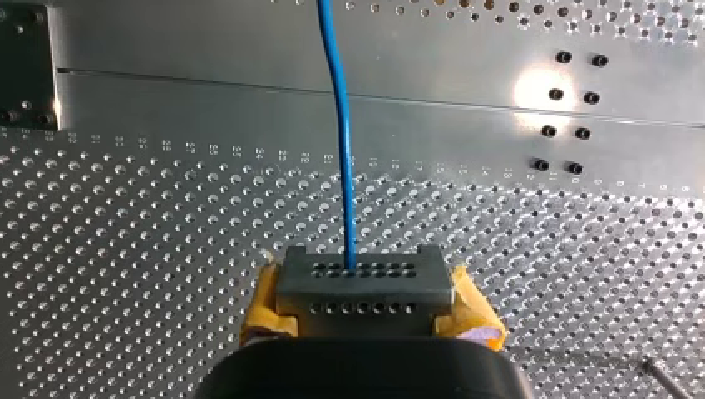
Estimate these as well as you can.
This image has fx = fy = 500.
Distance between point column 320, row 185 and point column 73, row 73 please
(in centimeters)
22.3
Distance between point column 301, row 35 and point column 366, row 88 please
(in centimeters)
6.8
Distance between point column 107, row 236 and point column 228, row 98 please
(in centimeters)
17.3
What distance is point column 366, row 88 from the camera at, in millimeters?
421
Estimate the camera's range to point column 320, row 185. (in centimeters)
44.7
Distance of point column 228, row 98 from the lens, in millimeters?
423
